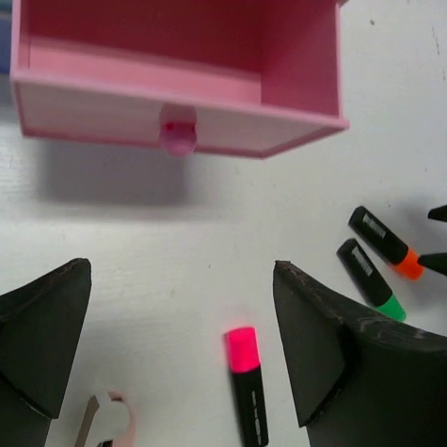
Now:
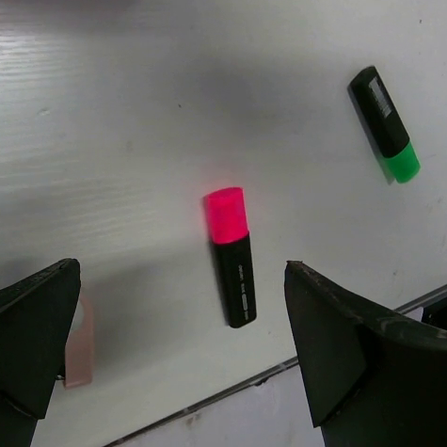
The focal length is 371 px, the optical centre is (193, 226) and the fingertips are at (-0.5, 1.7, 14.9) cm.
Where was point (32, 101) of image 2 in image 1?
[110, 263]
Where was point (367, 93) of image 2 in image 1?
[352, 258]
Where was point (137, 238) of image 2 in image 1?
[173, 365]
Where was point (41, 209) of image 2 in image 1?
[108, 336]
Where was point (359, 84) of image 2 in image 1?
[345, 252]
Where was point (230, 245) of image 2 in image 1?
[244, 374]
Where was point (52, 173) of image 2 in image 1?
[118, 311]
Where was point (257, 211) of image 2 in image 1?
[267, 347]
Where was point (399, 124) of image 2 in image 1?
[381, 281]
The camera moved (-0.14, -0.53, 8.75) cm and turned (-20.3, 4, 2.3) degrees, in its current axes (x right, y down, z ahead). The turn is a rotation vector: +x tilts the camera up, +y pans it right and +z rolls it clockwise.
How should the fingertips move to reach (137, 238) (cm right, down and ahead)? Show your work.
Match in image 1: (173, 365)
Lens distortion: small
With the camera's turn undone = (173, 365) rotated by (20.3, -4, -2.3) degrees = (151, 229)
Shift in x = 151 - 137 = 14 px
Pixels from centre = 151 - 193 = -42 px
Depth = (focal length * move right - pixels from centre * move ahead) / shift = (371 * (-0.14) - (-42) * 8.75) / 14 = (-51.94 - (-367.5)) / 14 = 315.56 / 14 = 22.5 cm
Right of the camera = (x - centre x) * depth / focal length = (137 - 193) * 22.5 / 371 = -3.4 cm
Down from the camera = (y - centre y) * depth / focal length = (238 - 226) * 22.5 / 371 = 0.7 cm
Offset = (right, down, depth) - fingertips = (-3.4, 0.7, 22.5) - (-0.5, 1.7, 14.9) = (-2.9, -1.0, 7.6) cm
Between the fingers? no
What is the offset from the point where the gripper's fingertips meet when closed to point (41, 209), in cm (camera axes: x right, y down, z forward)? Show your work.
Match in image 1: (108, 336)
Lens distortion: small
With the camera's turn undone = (108, 336) rotated by (20.3, -4, -2.3) degrees = (86, 206)
Shift in x = 86 - 41 = 45 px
Pixels from centre = 86 - 193 = -107 px
Depth = (focal length * move right - pixels from centre * move ahead) / shift = (371 * (-0.14) - (-107) * 8.75) / 45 = (-51.94 - (-936.25)) / 45 = 884.31 / 45 = 19.7 cm
Right of the camera = (x - centre x) * depth / focal length = (41 - 193) * 19.7 / 371 = -8.1 cm
Down from the camera = (y - centre y) * depth / focal length = (209 - 226) * 19.7 / 371 = -0.9 cm
Offset = (right, down, depth) - fingertips = (-8.1, -0.9, 19.7) - (-0.5, 1.7, 14.9) = (-7.6, -2.6, 4.8) cm
Between the fingers? no
